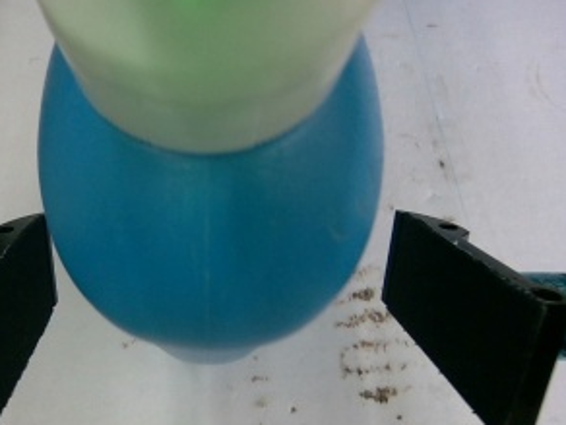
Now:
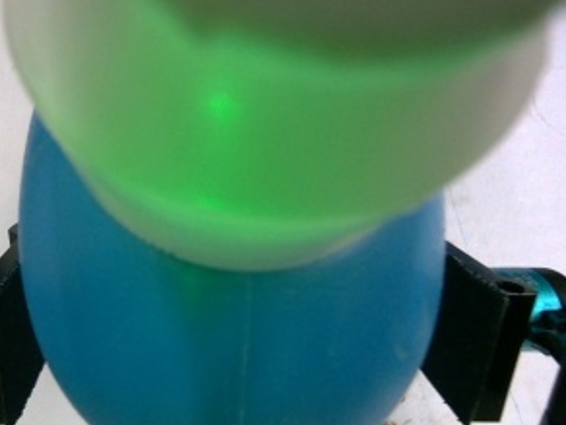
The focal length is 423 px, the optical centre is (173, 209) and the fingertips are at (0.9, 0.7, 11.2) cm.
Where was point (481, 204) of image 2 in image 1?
[484, 181]
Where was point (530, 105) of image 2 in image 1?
[532, 81]
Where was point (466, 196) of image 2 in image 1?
[467, 174]
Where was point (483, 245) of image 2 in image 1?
[485, 220]
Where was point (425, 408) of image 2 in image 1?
[425, 376]
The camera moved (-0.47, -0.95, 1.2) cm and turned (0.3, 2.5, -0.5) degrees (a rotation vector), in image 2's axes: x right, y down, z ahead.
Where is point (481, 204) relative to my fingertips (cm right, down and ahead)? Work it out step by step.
Same point in image 1: (484, 181)
Lens distortion: small
Without the rotation = (484, 181) rotated by (-0.3, -2.5, 0.5) degrees = (457, 187)
Disparity in x = 457 - 481 = -24 px
Pixels from centre = 457 - 173 = 284 px
Depth = (focal length * move right - pixels from centre * move ahead) / disparity = (423 * (-0.47) - 284 * 1.2) / (-24) = (-198.81 - 340.8) / (-24) = -539.61 / (-24) = 22.5 cm
Right of the camera ~ 16.6 cm
Down from the camera ~ -0.2 cm
From the fingertips = (right, down, depth) - fingertips = (16.6, -0.2, 22.5) - (0.9, 0.7, 11.2) = (15.7, -0.9, 11.3) cm
Between the fingers? no
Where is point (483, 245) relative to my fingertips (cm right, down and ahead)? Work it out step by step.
Same point in image 1: (485, 220)
Lens distortion: small
Without the rotation = (485, 220) rotated by (-0.3, -2.5, 0.5) degrees = (457, 224)
Disparity in x = 457 - 483 = -26 px
Pixels from centre = 457 - 173 = 284 px
Depth = (focal length * move right - pixels from centre * move ahead) / disparity = (423 * (-0.47) - 284 * 1.2) / (-26) = (-198.81 - 340.8) / (-26) = -539.61 / (-26) = 20.8 cm
Right of the camera ~ 15.4 cm
Down from the camera ~ 1.8 cm
From the fingertips = (right, down, depth) - fingertips = (15.4, 1.8, 20.8) - (0.9, 0.7, 11.2) = (14.5, 1.1, 9.6) cm
Between the fingers? no
